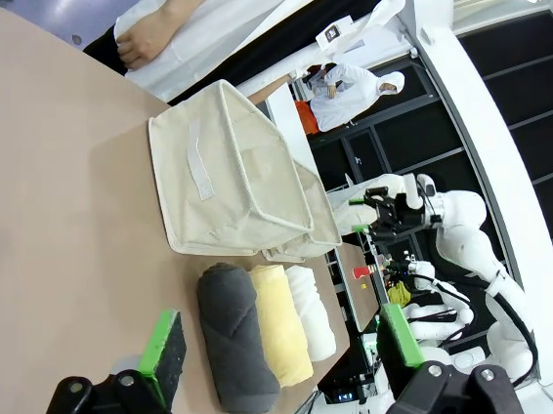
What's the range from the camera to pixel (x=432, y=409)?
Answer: 0.3ft.
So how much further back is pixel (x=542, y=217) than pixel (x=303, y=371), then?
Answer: 8.8ft.
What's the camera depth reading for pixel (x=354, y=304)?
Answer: 7.2ft.
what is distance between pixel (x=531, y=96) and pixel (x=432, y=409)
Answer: 15.4ft.
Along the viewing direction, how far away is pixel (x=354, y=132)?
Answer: 14.0ft.
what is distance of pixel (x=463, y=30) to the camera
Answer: 12.2ft.
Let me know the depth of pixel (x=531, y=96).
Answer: 11.0ft.
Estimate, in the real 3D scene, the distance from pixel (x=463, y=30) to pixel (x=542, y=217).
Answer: 8.2ft.
